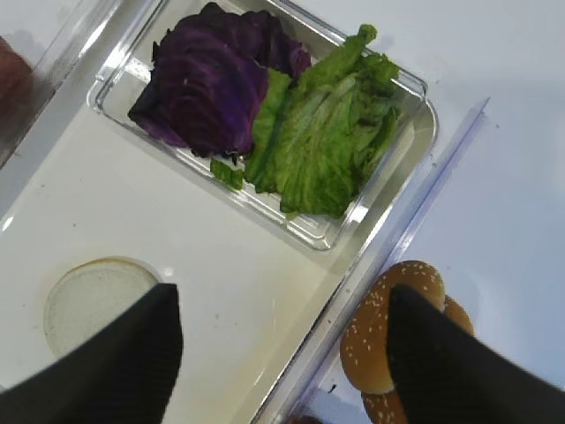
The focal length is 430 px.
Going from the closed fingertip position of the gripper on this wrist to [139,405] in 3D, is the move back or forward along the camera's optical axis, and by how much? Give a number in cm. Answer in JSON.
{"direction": "back", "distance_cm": 2.9}

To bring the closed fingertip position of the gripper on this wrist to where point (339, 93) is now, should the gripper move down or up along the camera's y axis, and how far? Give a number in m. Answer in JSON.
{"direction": "up", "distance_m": 0.105}

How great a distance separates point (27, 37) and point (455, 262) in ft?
1.250

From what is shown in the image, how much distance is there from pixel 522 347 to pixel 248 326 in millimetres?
207

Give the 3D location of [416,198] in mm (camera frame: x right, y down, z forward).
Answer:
(102, 0, 336)

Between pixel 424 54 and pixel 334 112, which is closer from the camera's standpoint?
pixel 334 112

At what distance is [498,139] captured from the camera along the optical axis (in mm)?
340

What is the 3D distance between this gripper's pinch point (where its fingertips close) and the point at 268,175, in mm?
212

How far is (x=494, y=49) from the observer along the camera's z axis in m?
0.344

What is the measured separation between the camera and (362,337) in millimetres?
264

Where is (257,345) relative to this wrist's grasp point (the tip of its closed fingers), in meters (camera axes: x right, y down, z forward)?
(-0.021, 0.079, 0.209)

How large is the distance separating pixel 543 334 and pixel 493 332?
0.124 ft

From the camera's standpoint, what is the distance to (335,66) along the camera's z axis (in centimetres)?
29.3

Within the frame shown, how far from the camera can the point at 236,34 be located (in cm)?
31.3

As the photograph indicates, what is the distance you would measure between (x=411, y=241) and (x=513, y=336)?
103 millimetres

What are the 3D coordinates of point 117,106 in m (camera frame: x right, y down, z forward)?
(-0.133, -0.073, 0.344)

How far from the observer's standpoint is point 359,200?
0.333m

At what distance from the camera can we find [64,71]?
335 millimetres

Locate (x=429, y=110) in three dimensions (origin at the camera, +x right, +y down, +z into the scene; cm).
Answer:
(10.6, -6.4, 31.8)

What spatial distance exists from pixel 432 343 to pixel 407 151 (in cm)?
26.3

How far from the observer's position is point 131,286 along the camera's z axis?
1.054 ft

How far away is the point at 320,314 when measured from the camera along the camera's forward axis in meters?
0.321

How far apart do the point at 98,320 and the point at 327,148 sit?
209 millimetres
